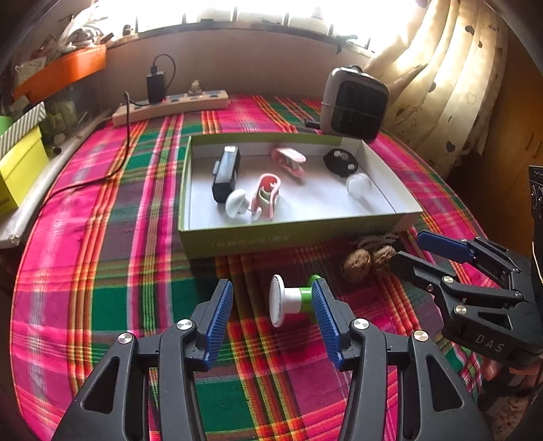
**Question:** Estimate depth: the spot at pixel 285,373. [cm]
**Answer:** 11.3 centimetres

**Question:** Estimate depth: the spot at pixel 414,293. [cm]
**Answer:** 16.2 centimetres

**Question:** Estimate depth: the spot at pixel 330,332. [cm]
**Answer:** 8.0 centimetres

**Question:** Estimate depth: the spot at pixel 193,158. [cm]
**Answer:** 23.4 centimetres

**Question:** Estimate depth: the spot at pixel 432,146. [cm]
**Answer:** 63.3 centimetres

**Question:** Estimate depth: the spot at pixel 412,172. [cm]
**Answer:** 32.6 centimetres

